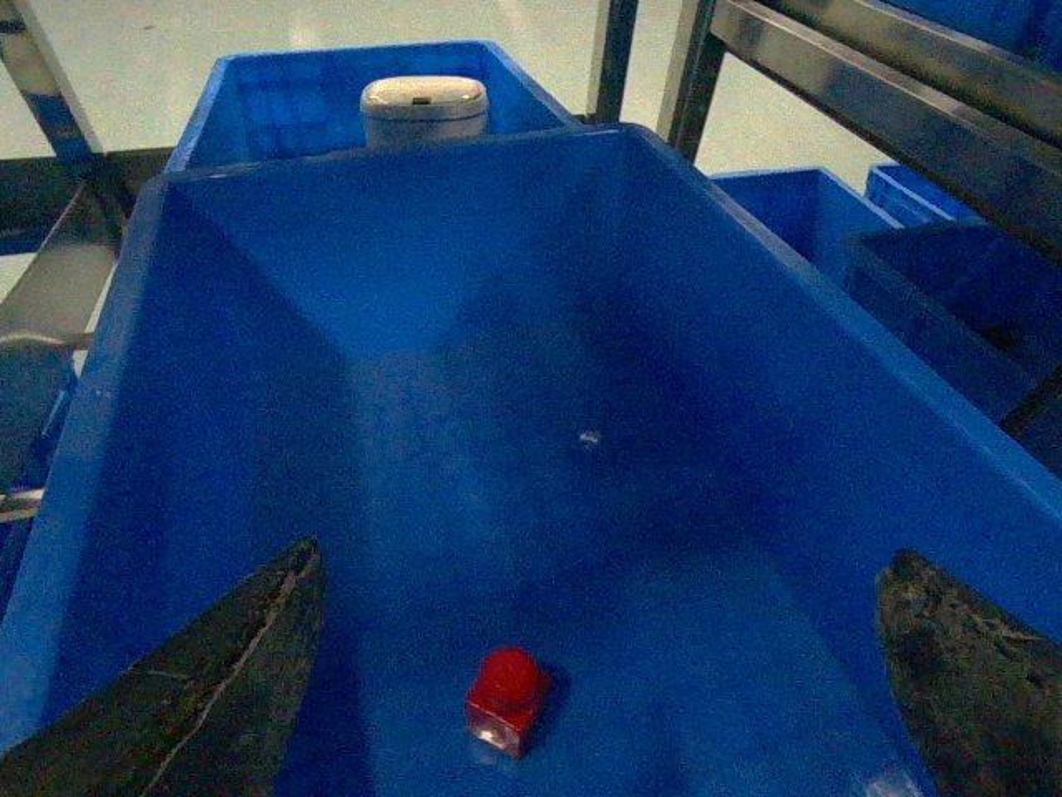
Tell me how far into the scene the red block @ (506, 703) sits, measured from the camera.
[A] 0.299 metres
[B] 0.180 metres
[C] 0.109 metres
[A]
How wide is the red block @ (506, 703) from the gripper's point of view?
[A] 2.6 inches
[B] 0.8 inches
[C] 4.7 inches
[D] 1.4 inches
[D]
